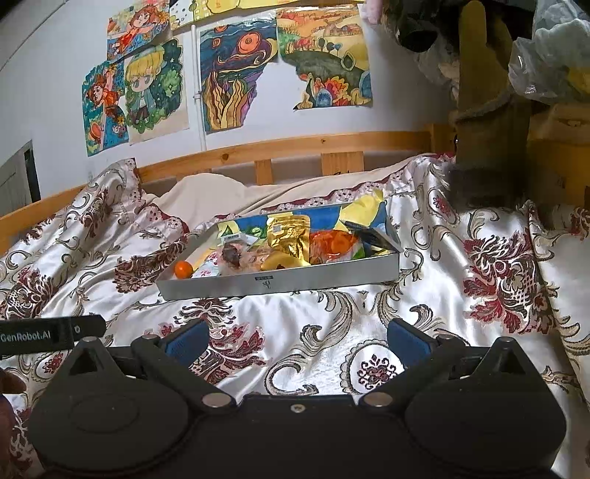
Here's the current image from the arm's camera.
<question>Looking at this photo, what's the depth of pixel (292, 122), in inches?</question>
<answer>29.7</answer>
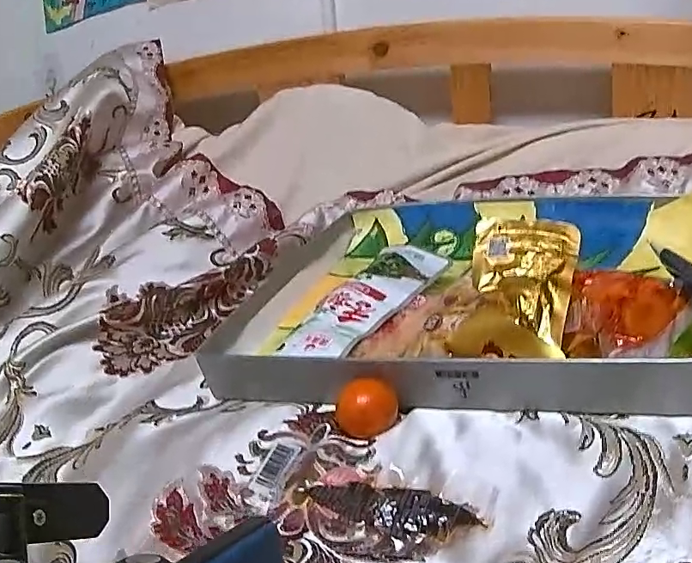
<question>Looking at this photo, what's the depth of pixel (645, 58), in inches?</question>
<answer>25.0</answer>
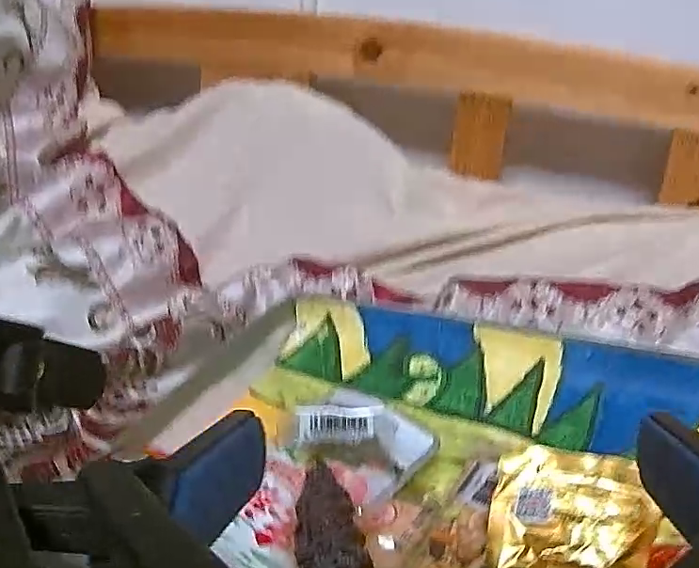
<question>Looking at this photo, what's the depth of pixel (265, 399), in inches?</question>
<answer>16.0</answer>
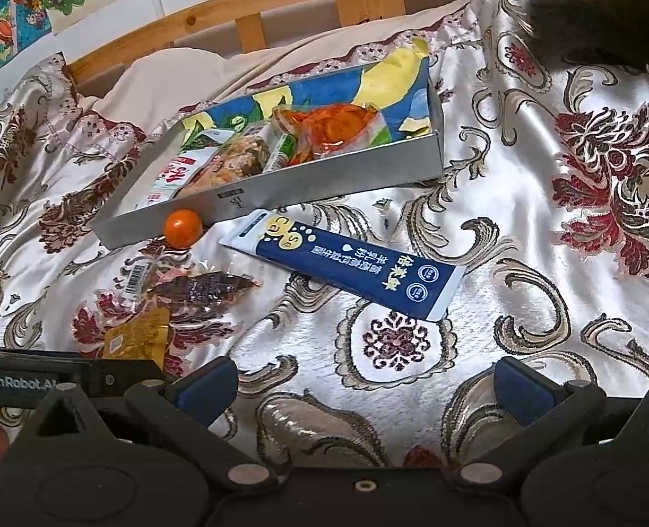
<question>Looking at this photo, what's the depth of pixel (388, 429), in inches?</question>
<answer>5.8</answer>
